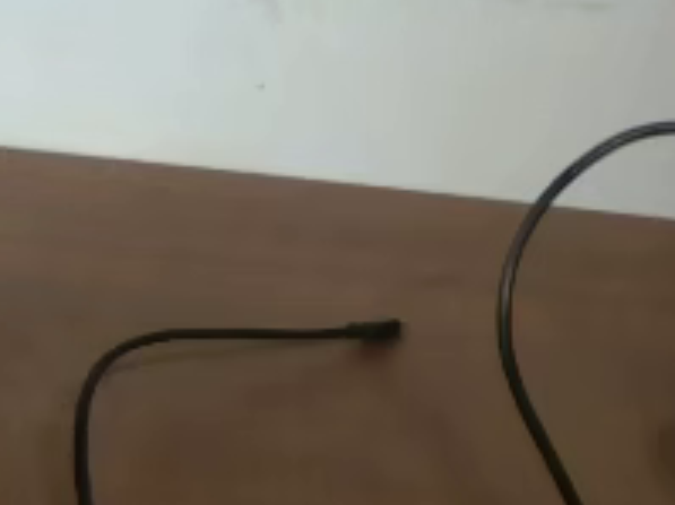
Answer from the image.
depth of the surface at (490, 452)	41 cm
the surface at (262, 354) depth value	47 cm
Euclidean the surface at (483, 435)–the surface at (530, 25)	26 cm
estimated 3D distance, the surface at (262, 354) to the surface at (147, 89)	22 cm
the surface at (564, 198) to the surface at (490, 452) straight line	25 cm
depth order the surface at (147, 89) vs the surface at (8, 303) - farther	The surface at (147, 89)
